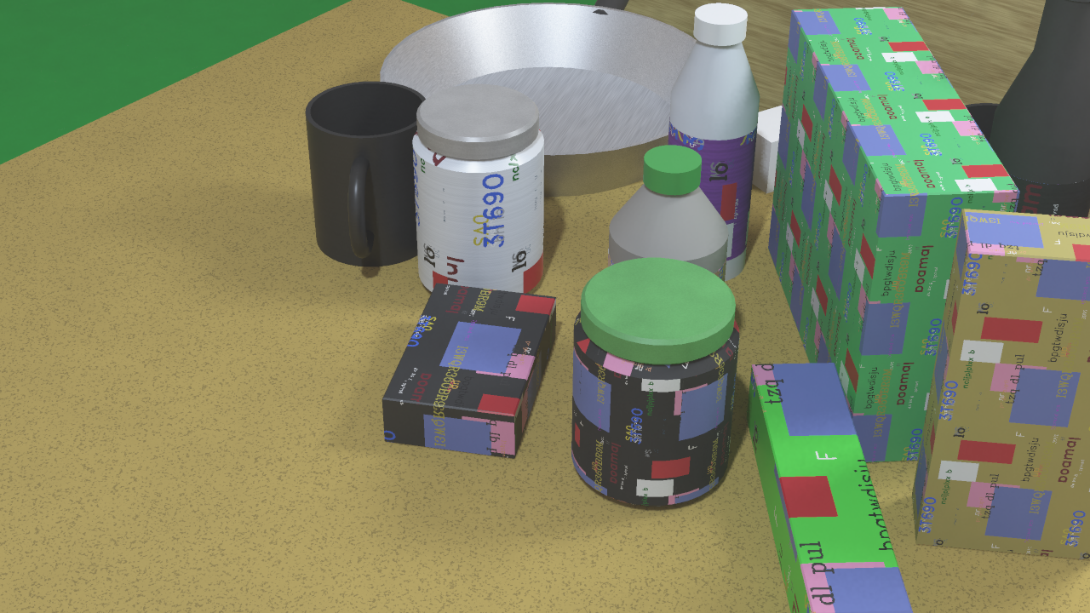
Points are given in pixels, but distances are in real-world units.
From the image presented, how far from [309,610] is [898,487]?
0.31 meters

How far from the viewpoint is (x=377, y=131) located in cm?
103.8

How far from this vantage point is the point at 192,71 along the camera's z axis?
8.687ft

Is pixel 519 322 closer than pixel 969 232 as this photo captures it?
No

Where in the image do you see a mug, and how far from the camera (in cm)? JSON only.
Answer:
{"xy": [364, 172], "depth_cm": 95.3}

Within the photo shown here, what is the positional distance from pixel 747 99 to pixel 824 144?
0.258 ft

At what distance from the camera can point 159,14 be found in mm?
2830

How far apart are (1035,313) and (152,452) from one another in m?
0.46

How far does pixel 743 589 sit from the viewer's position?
2.550 ft

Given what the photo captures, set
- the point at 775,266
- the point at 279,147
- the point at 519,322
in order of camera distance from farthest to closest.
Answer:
the point at 279,147
the point at 775,266
the point at 519,322

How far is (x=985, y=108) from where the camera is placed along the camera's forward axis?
1.01 meters

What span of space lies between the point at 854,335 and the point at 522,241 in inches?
8.66

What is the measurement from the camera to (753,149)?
0.96 meters

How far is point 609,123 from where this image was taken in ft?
3.81

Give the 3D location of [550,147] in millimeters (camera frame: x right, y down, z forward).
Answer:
(4, -111, 1131)

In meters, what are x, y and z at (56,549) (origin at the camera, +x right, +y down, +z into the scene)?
(-0.241, 0.120, 0.798)

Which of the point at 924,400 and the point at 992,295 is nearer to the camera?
the point at 992,295

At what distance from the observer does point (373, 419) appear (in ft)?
2.90

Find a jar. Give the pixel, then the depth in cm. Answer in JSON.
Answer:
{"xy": [654, 380], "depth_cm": 77.4}
